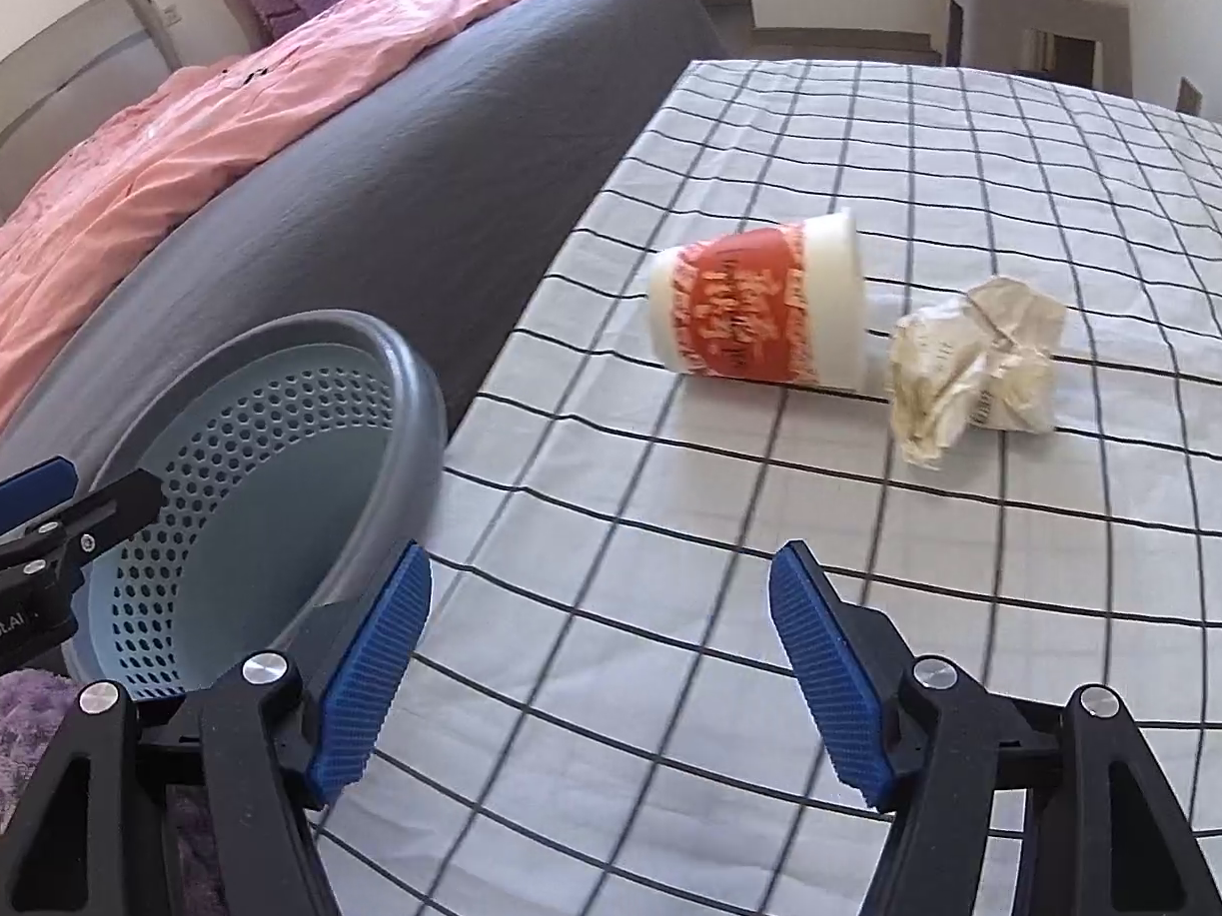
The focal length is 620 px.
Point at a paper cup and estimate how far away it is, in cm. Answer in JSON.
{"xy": [756, 314], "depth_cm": 21.2}
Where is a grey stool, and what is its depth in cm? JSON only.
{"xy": [1041, 9], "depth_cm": 58.0}
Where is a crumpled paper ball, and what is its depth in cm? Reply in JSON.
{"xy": [976, 369], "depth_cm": 19.0}
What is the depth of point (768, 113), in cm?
41.9
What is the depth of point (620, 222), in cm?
34.0
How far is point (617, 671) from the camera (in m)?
0.186
